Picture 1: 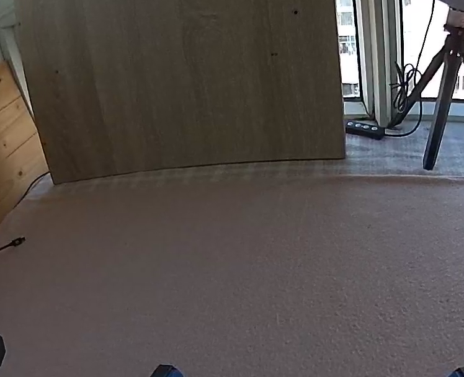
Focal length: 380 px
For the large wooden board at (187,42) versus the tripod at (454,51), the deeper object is the large wooden board.
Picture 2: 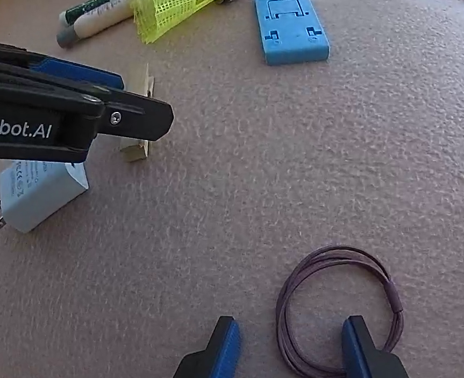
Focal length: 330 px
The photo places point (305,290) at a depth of 122 millimetres.
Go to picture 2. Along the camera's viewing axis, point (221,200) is 146 millimetres out.
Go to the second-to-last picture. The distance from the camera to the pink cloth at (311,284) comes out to 339 millimetres.
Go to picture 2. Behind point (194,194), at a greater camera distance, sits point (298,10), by 42 millimetres.
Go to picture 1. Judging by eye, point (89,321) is 376 millimetres from the camera.
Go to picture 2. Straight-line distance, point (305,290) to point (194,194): 64 millimetres.
